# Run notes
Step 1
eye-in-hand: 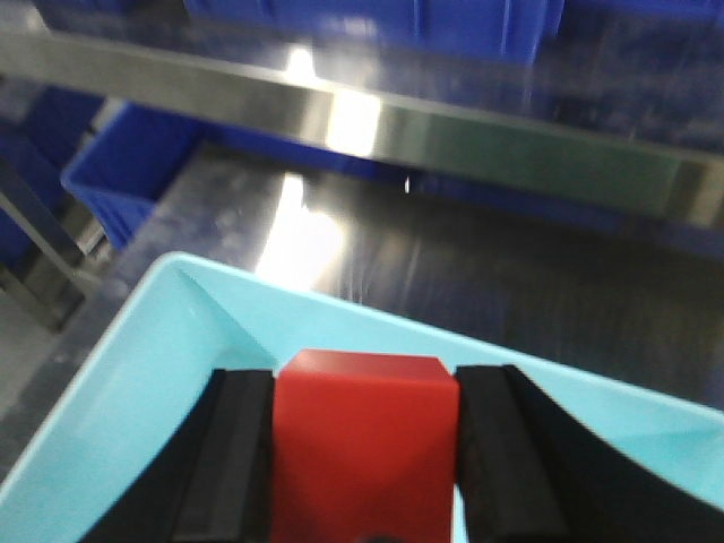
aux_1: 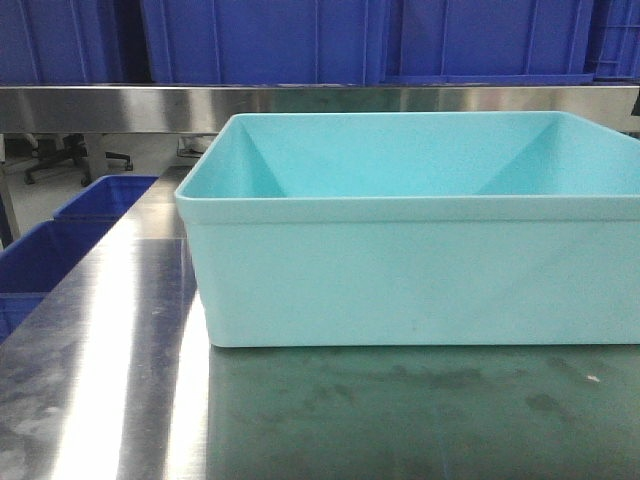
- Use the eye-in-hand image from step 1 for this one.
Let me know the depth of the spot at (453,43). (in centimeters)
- 42.7 cm
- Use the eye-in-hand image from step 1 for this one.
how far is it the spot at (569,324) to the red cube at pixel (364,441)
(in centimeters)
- 34.4 cm
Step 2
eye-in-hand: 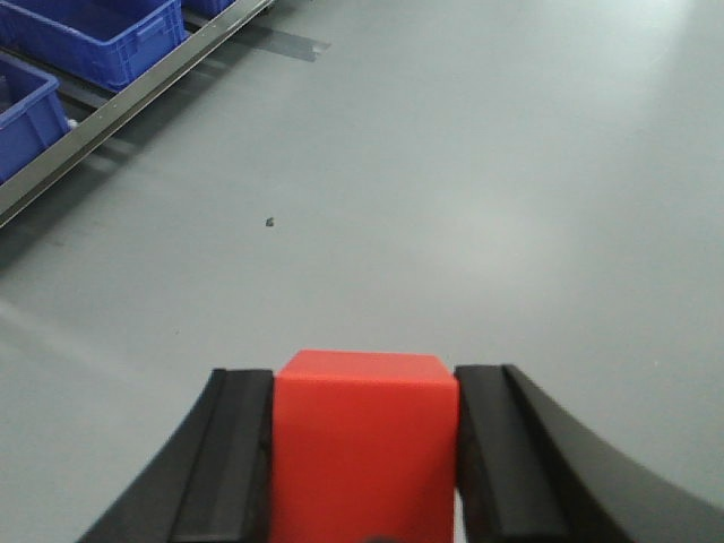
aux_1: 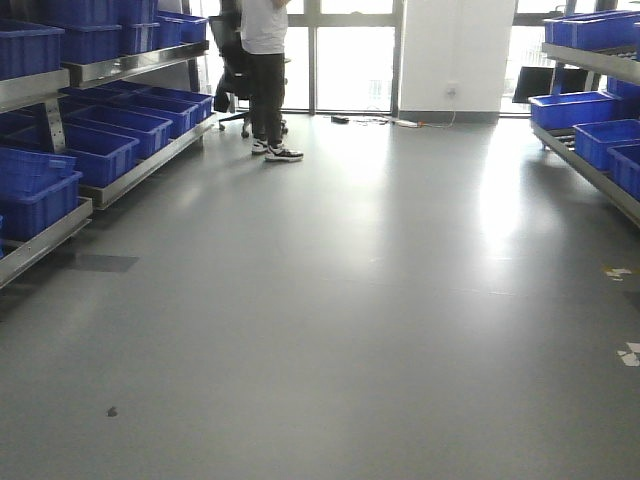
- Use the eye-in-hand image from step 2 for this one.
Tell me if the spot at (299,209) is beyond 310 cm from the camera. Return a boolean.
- False
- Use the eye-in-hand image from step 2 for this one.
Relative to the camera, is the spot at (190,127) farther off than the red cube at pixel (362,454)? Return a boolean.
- True
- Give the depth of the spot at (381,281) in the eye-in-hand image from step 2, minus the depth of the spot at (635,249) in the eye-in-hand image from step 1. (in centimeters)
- 95.7 cm
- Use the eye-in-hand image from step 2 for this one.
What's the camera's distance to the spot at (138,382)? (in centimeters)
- 120.4 cm
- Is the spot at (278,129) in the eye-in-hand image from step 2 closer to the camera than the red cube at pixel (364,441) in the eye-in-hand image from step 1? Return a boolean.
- False
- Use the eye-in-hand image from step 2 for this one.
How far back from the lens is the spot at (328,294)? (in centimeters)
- 138.1 cm
